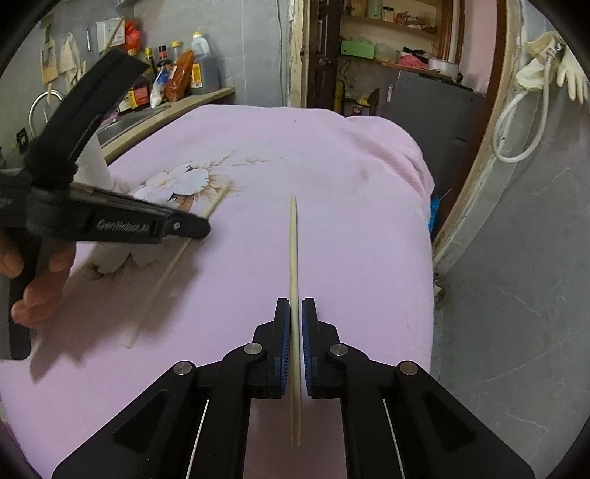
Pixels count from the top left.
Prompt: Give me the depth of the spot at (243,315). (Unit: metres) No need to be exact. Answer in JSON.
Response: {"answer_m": 0.14}

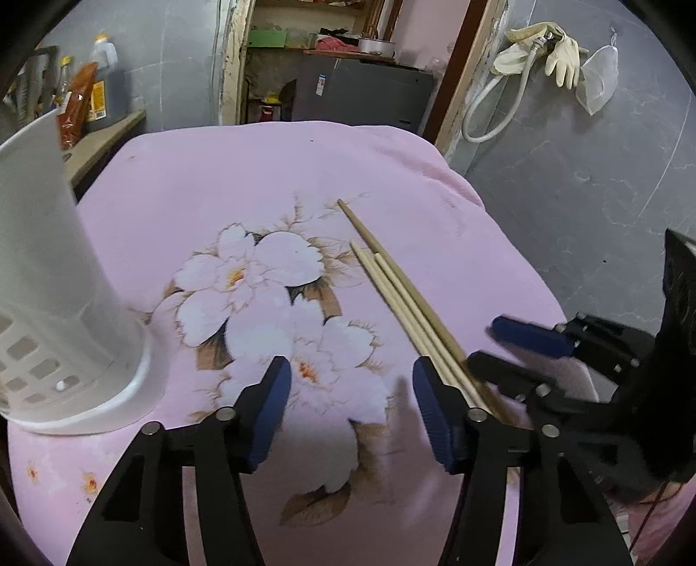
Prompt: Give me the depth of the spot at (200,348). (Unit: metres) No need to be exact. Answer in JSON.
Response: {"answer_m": 0.12}

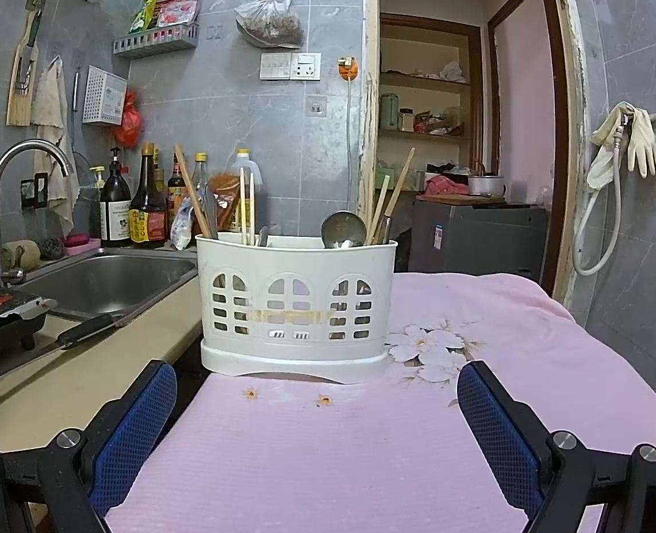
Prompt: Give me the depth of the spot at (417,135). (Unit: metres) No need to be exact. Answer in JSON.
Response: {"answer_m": 2.15}

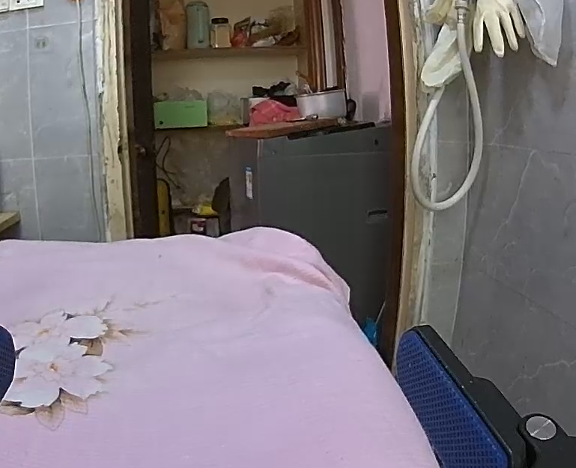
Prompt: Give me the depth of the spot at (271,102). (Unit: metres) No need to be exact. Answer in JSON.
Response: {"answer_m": 2.03}

